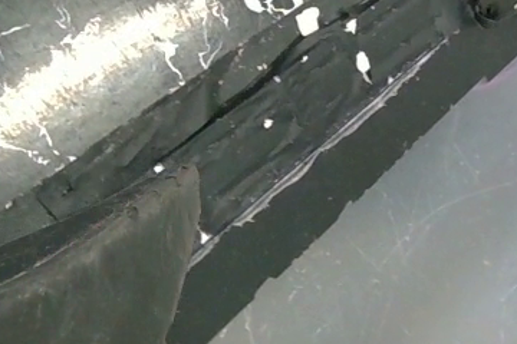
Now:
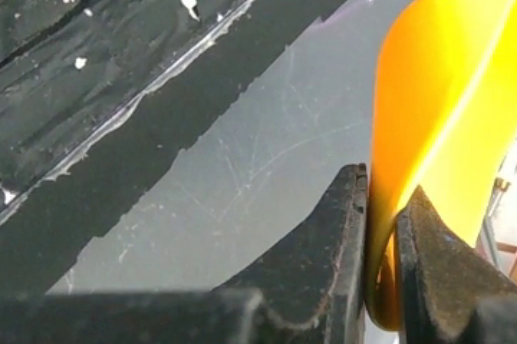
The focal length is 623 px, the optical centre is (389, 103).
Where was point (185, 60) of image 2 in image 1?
[358, 120]
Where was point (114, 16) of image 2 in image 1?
[298, 81]
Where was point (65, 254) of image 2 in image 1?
[245, 291]
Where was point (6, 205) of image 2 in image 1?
[202, 245]
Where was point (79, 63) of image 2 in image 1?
[267, 124]
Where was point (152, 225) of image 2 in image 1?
[319, 270]
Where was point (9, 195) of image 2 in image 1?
[205, 237]
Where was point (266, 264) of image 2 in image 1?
on the gripper
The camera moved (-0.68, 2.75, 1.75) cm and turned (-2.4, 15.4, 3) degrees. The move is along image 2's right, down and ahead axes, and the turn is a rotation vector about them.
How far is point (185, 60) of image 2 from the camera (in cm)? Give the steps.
In image 1: (358, 120)
Lens distortion: small
Without the rotation = (358, 120) rotated by (2.4, -15.4, -3) degrees = (184, 100)
Parallax in y = 100 - 60 = 40 px
Pixels from centre = 100 - 103 = -3 px
Depth = (focal length * move down - pixels from centre * move ahead) / parallax = (623 * 2.75 - (-3) * 1.75) / 40 = (1713.25 - (-5.25)) / 40 = 1718.5 / 40 = 43.0 cm
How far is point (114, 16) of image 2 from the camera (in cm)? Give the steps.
In image 1: (298, 81)
Lens distortion: small
Without the rotation = (298, 81) rotated by (2.4, -15.4, -3) degrees = (113, 62)
Parallax in y = 62 - 16 = 46 px
Pixels from centre = 62 - 103 = -41 px
Depth = (focal length * move down - pixels from centre * move ahead) / parallax = (623 * 2.75 - (-41) * 1.75) / 46 = (1713.25 - (-71.75)) / 46 = 1785 / 46 = 38.8 cm
